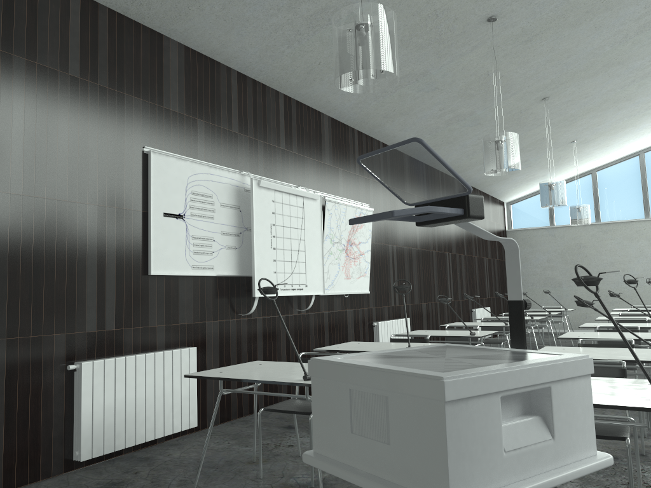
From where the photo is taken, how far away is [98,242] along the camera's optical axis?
12.9ft

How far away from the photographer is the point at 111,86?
4.16 meters

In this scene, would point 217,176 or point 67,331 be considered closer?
point 67,331

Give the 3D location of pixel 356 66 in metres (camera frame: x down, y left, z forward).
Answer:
(-0.93, -0.16, 2.94)

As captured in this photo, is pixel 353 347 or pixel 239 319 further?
pixel 239 319

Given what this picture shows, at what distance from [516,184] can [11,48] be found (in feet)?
36.9

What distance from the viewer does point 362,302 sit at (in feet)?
23.7

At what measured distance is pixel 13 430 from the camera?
3350 mm

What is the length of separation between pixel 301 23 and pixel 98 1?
1.73m

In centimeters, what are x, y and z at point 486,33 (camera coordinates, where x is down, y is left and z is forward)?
(-228, -173, 609)

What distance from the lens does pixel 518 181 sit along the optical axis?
41.3 feet

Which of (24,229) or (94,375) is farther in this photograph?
(94,375)

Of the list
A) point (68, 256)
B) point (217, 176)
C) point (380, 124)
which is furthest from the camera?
point (380, 124)

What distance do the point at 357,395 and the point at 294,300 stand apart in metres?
4.53

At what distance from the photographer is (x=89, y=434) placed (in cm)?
369

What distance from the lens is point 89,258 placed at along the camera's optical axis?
386 centimetres

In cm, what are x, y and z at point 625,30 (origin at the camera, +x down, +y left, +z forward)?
(-263, -370, 694)

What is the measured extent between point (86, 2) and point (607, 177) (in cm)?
1247

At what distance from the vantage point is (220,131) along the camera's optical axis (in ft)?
16.9

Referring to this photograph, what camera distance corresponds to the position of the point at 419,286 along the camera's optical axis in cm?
894

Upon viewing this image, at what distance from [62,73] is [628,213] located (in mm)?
12704

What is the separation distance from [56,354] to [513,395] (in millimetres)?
3128

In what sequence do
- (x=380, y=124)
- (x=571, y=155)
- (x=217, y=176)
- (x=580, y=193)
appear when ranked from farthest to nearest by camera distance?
(x=580, y=193) > (x=571, y=155) > (x=380, y=124) > (x=217, y=176)
